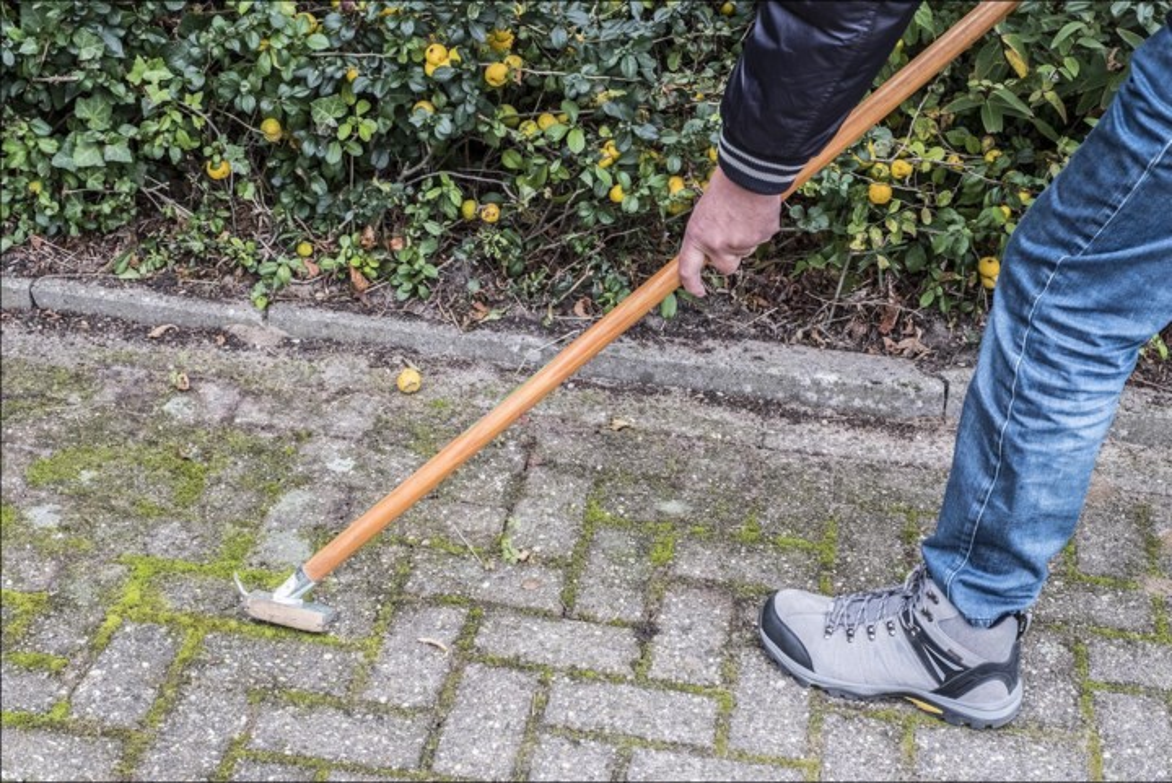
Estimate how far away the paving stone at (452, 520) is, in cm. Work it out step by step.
Edge pixels: (400, 518), (502, 529)
Physical size ~ 24.0 cm
Size in pixels = sqrt((502 - 400)**2 + (529 - 518)**2) = 103 px
Focal length ~ 1340 px
Depth = focal length * physical size / size in pixels = 1340 * 24.0 / 103 = 312.2 cm
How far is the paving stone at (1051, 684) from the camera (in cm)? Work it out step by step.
Edge pixels: (1052, 634), (1044, 727)
Physical size ~ 19.4 cm
Size in pixels = sqrt((1052 - 1044)**2 + (727 - 634)**2) = 93 px
Depth = focal length * physical size / size in pixels = 1340 * 19.4 / 93 = 279.5 cm
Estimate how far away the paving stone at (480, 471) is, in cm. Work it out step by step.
Edge pixels: (441, 497), (517, 439)
Physical size ~ 23.6 cm
Size in pixels = sqrt((517 - 441)**2 + (497 - 439)**2) = 96 px
Depth = focal length * physical size / size in pixels = 1340 * 23.6 / 96 = 329.4 cm
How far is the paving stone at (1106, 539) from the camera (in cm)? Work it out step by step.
Edge pixels: (1110, 498), (1110, 577)
Physical size ~ 18.9 cm
Size in pixels = 577 - 498 = 79 px
Depth = focal length * physical size / size in pixels = 1340 * 18.9 / 79 = 320.6 cm
